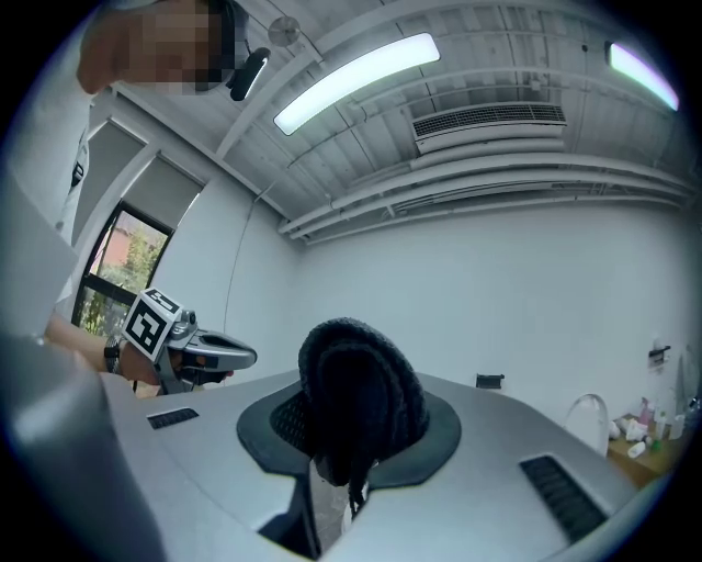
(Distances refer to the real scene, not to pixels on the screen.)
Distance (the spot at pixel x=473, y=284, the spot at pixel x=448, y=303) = 9.7 inches.
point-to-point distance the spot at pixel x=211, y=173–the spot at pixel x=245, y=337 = 74.9 inches.
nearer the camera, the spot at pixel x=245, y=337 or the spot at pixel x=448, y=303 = The spot at pixel x=448, y=303.
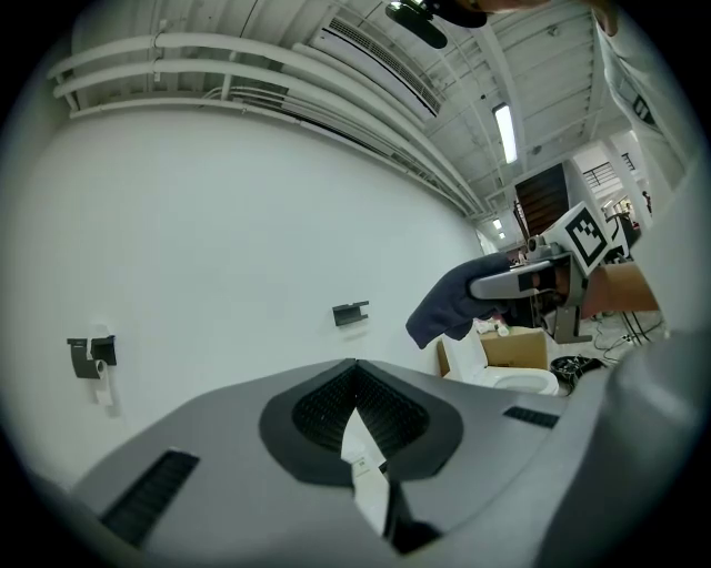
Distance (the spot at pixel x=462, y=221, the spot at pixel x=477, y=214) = 23.4 inches.
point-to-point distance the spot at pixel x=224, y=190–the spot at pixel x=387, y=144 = 61.8 inches.
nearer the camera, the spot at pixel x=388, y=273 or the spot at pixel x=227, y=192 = The spot at pixel x=227, y=192.
